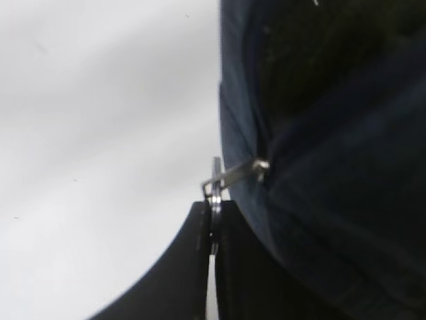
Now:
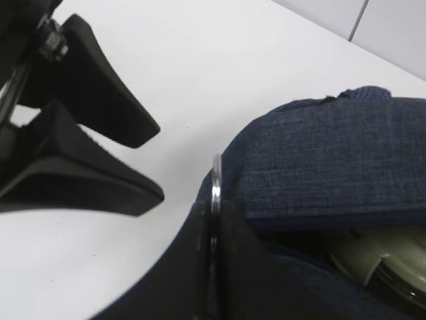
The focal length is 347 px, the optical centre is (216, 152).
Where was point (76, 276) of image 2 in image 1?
[45, 213]
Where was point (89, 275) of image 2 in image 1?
[62, 210]
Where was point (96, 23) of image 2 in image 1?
out of view
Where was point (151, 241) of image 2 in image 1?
[144, 163]
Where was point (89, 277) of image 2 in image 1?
[62, 212]
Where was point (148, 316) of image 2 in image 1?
on the gripper
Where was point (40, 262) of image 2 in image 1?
out of view
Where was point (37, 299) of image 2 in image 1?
out of view
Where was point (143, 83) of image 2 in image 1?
out of view
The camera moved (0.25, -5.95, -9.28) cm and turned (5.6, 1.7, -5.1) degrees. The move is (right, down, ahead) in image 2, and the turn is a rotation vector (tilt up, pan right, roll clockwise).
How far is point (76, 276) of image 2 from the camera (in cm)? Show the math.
Match in image 1: (45, 213)
Lens distortion: small
Without the rotation = (45, 213) rotated by (-5.6, -1.7, 5.1) degrees = (22, 233)
Shift in x = 22 - 76 = -54 px
Pixels from centre = 22 - 216 = -194 px
Depth = (focal length × move right - pixels from centre × move ahead) / shift = (347 × 0.25 - (-194) × (-9.28)) / (-54) = (86.75 - 1800.32) / (-54) = -1713.57 / (-54) = 31.7 cm
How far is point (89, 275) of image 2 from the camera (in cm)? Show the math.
Match in image 1: (62, 210)
Lens distortion: small
Without the rotation = (62, 210) rotated by (-5.6, -1.7, 5.1) degrees = (40, 232)
Shift in x = 40 - 89 = -49 px
Pixels from centre = 40 - 216 = -176 px
Depth = (focal length × move right - pixels from centre × move ahead) / shift = (347 × 0.25 - (-176) × (-9.28)) / (-49) = (86.75 - 1633.28) / (-49) = -1546.53 / (-49) = 31.6 cm
